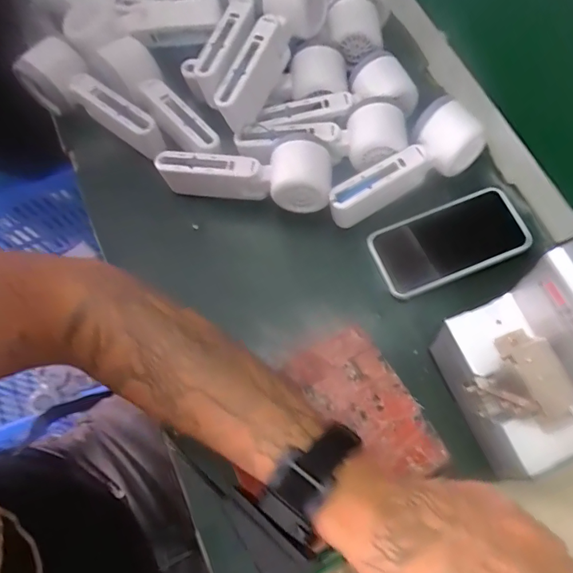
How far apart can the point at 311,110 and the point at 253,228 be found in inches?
5.15

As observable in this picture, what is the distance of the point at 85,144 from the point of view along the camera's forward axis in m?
0.535

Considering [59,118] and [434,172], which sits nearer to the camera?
[434,172]

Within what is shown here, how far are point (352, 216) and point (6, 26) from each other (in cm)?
47.4

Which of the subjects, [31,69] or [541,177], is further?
[541,177]

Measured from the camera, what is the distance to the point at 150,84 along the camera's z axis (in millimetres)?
502

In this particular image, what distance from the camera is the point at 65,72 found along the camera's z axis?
0.508 meters

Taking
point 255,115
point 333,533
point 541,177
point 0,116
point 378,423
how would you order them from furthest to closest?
point 0,116, point 541,177, point 255,115, point 378,423, point 333,533

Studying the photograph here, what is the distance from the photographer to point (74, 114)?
1.732 feet

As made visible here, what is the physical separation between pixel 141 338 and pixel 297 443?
0.116 meters

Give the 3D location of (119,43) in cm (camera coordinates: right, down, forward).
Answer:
(-16.4, -24.4, 50.8)

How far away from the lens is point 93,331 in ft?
0.955

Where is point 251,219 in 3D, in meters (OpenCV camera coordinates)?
(-0.032, -0.066, 0.474)

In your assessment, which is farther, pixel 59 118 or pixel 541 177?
pixel 541 177

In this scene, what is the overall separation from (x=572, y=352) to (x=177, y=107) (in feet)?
1.410

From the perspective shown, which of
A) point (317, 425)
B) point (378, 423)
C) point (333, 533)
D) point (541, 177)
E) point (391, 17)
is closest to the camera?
point (333, 533)

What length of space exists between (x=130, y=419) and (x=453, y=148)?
0.468 meters

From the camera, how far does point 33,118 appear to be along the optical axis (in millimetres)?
770

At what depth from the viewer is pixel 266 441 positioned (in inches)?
10.08

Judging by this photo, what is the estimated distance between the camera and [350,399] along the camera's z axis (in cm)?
34.2

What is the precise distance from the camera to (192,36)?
520 mm

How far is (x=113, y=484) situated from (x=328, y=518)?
32.6 centimetres

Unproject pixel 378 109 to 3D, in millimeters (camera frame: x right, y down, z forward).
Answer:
(92, -169, 439)
